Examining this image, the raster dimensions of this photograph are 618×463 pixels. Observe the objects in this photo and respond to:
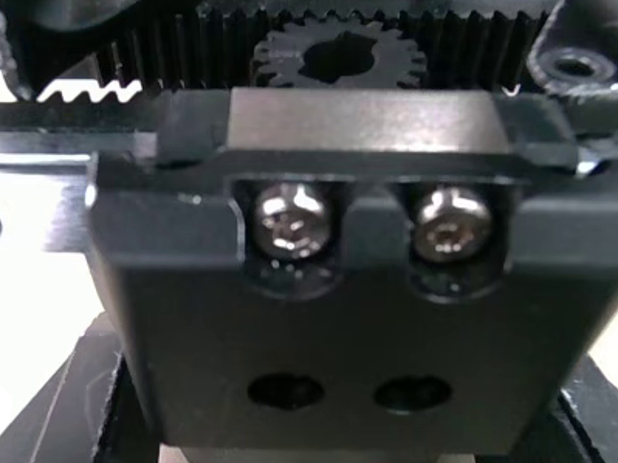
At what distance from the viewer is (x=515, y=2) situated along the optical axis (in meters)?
0.067

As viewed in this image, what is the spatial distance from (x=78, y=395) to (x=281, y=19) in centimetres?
4.7

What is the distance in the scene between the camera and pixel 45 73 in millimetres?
58

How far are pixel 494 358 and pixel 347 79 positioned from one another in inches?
1.13

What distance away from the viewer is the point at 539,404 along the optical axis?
0.180 feet

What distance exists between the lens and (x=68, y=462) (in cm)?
5.7

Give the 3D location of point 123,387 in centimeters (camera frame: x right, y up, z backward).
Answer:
(-2.1, -1.7, -6.6)

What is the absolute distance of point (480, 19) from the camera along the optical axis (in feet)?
0.217

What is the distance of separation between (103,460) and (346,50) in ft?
0.155

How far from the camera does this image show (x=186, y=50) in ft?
0.225

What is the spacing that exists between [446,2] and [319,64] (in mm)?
16

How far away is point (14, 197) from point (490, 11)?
51 millimetres

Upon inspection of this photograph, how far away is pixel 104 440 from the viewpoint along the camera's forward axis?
60mm

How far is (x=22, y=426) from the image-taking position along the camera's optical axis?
62 mm

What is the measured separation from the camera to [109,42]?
0.060 m

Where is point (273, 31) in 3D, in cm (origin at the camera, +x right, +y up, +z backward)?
(-0.4, 2.1, -6.4)

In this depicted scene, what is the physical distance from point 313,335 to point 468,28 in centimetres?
3.7

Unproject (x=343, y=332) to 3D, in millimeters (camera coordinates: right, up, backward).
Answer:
(3, -8, -50)
